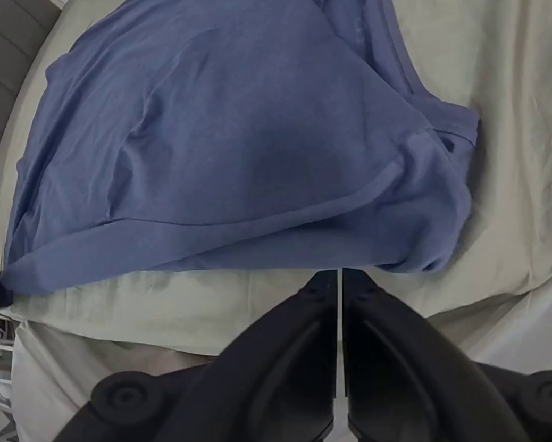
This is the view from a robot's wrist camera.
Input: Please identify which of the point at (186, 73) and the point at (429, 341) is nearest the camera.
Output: point at (429, 341)
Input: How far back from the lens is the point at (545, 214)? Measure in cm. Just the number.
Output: 10.7
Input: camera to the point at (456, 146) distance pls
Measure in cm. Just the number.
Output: 12.6
